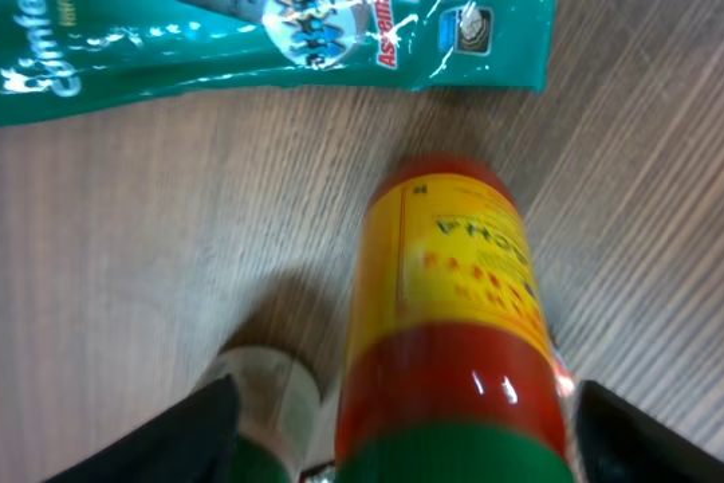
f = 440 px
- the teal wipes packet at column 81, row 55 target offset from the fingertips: Left by 4.9 inches, up by 2.6 inches, forward by 4.2 inches.
